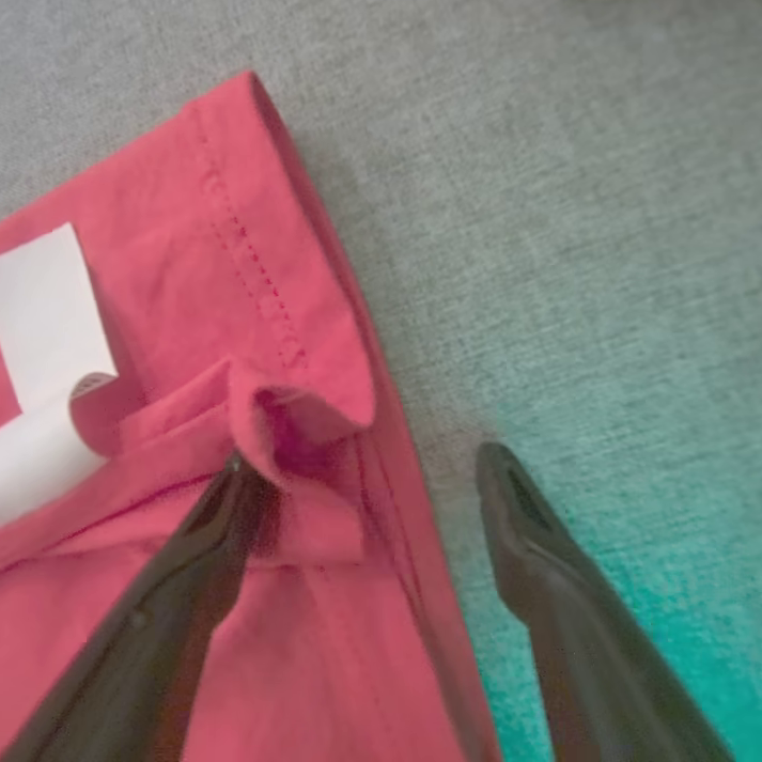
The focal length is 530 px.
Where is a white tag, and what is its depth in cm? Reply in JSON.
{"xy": [34, 459], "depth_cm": 10.0}
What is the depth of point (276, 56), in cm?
11.9
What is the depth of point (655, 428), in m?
0.089
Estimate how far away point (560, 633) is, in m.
0.069
